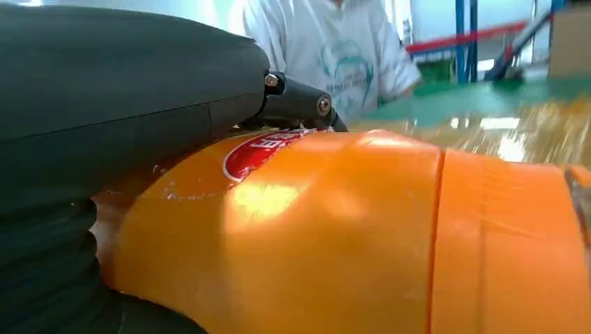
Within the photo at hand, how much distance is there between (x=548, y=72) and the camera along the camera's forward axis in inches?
20.21

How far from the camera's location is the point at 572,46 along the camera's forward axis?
1.578ft

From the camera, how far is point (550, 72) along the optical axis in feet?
1.68

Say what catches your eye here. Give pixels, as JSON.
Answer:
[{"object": "glossy orange plastic bottle", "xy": [363, 236]}, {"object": "shiny yellow plastic sheet", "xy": [530, 131]}, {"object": "white printed T-shirt", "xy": [334, 48]}]

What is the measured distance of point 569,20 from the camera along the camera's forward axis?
473 mm

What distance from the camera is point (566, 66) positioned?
1.623ft
